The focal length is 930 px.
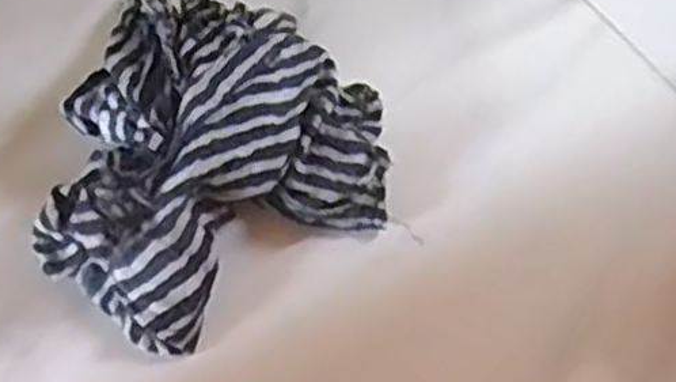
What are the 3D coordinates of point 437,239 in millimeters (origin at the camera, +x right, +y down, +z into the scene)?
(52, 26, 487)

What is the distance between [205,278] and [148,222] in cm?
3.8

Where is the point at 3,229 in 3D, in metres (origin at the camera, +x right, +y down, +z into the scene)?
(-0.174, 0.020, 0.480)

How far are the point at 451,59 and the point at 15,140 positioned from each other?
0.815 feet

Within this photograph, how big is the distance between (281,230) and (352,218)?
37 millimetres

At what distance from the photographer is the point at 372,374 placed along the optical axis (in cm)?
45.8

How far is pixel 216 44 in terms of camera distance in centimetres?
48.4

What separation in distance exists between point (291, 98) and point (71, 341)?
0.16m

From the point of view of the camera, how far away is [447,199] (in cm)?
49.6

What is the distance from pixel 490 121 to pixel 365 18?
0.317 feet

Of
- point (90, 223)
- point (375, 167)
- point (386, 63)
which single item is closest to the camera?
point (90, 223)

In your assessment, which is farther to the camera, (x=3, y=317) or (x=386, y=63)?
(x=386, y=63)

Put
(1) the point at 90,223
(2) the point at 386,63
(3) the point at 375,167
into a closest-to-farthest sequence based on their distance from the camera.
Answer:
1. (1) the point at 90,223
2. (3) the point at 375,167
3. (2) the point at 386,63

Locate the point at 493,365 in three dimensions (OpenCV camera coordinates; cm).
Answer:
(7.7, 8.6, 46.0)

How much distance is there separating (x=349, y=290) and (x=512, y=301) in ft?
0.27

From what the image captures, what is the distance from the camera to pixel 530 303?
1.554 feet

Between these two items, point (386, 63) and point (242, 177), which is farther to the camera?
point (386, 63)

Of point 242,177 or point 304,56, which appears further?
point 304,56

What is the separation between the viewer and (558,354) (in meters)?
0.46

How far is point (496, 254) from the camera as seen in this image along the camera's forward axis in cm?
48.5

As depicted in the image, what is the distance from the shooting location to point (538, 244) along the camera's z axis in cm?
48.7

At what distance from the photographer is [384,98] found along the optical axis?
51.7 centimetres

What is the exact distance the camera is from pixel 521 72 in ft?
1.75
